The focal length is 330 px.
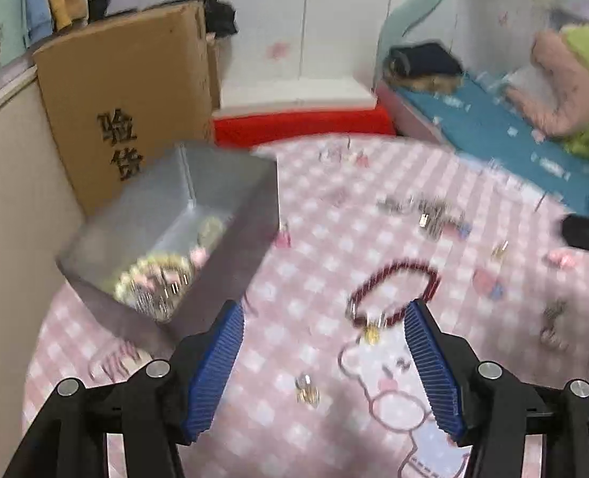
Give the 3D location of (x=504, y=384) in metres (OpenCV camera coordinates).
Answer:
(0.050, 0.037, 0.063)

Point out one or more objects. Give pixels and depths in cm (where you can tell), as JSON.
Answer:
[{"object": "pale beaded bracelet", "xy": [154, 277]}, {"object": "gold charm", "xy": [372, 334], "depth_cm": 20.5}, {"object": "round pink-checked tablecloth", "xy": [304, 452], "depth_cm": 15.3}]

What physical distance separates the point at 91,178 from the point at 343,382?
0.94 metres

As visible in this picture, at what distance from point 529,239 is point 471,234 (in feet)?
0.22

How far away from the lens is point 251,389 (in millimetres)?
180

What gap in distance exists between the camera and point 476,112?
114.2cm

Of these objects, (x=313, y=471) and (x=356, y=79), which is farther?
(x=356, y=79)

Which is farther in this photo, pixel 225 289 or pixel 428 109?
pixel 428 109

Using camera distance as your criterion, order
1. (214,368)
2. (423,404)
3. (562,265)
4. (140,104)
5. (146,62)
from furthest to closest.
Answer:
1. (140,104)
2. (146,62)
3. (562,265)
4. (423,404)
5. (214,368)

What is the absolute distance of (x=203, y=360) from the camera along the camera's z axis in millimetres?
84

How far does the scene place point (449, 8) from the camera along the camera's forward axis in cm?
119.9

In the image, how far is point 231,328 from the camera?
10.7 centimetres

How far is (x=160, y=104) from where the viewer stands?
0.73 metres

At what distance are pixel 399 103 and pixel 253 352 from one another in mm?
1340

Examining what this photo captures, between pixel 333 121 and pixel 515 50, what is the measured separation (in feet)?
4.22

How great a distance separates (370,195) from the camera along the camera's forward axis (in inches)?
11.97

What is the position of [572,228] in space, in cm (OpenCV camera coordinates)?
(14.4, -0.4, 12.7)

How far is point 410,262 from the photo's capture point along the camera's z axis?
24.6cm
